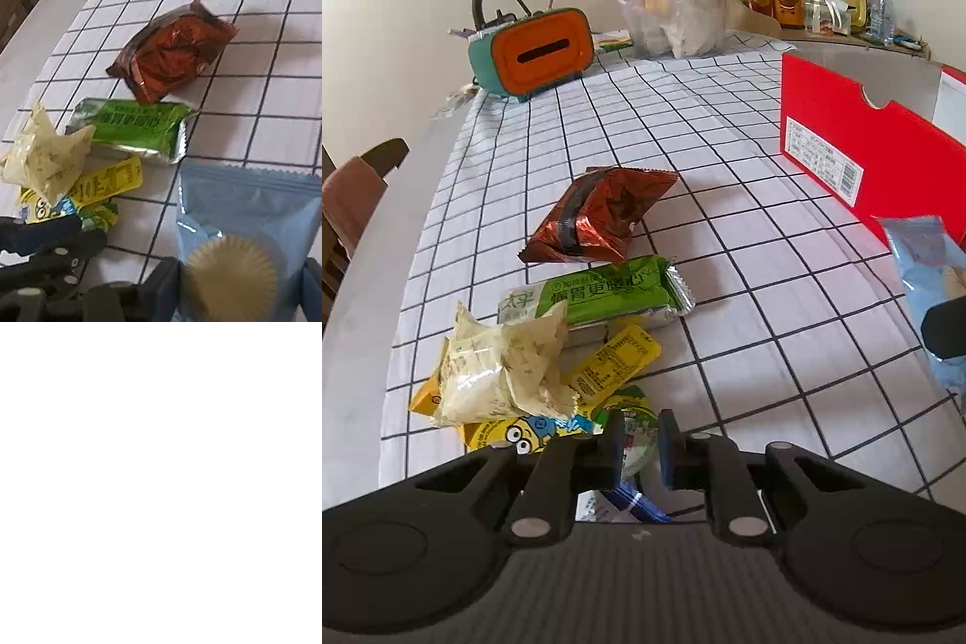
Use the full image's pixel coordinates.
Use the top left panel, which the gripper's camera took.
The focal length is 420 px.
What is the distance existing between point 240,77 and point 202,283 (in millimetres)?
223

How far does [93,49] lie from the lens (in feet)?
1.41

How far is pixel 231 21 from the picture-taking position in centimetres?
36.3

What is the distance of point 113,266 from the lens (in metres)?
0.28

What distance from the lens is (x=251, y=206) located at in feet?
0.45

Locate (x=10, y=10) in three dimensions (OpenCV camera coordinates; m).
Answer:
(-0.288, -0.273, 0.703)

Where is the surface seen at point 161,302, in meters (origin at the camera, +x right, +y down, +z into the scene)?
(-0.001, 0.037, 0.106)

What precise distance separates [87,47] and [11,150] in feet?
0.56

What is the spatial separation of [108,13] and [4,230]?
307mm

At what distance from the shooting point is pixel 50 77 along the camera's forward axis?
43.6 centimetres

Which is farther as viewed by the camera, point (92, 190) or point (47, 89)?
point (47, 89)

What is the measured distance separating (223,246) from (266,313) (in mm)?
26

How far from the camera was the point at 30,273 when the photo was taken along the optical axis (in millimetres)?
192

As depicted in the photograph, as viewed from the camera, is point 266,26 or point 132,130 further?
point 266,26

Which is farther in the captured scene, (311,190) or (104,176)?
(104,176)

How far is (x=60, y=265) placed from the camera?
21.0 cm

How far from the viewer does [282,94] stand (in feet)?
0.96

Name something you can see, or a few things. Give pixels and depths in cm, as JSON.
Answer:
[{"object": "light blue packet", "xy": [250, 214], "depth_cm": 13.7}]
